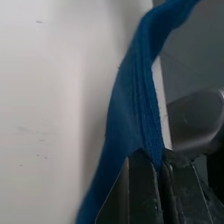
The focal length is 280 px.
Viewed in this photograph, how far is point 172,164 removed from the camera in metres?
0.07

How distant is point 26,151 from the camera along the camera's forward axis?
6.52 inches

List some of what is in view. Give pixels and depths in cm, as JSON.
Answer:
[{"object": "knit", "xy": [138, 112], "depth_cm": 9.5}]

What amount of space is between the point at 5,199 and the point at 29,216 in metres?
0.01

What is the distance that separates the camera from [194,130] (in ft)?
1.23

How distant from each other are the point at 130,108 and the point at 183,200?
0.04 metres

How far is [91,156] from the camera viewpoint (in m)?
0.17

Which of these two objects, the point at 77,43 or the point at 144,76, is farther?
the point at 77,43

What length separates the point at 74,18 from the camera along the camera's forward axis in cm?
24.1

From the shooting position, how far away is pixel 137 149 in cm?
8.3

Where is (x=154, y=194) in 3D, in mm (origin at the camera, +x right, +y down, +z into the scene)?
(10, 20, 65)

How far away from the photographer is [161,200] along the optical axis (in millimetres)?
71

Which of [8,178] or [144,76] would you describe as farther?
[8,178]

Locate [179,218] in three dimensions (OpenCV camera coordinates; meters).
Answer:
(0.015, 0.023, 0.060)

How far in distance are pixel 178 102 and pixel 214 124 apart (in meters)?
0.08

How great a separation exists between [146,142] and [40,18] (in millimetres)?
181

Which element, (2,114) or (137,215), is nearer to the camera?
(137,215)

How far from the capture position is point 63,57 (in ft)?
0.70
